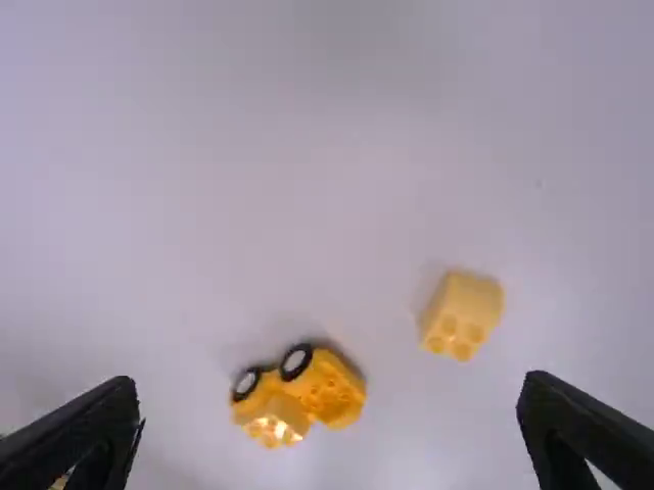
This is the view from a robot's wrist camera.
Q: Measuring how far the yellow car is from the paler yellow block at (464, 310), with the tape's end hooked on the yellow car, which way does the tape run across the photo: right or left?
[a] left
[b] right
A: [b]
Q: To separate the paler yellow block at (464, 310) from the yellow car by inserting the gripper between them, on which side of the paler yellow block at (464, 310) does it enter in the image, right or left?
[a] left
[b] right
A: [a]
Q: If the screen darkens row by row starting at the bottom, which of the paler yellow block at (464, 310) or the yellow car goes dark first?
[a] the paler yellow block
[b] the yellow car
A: [b]
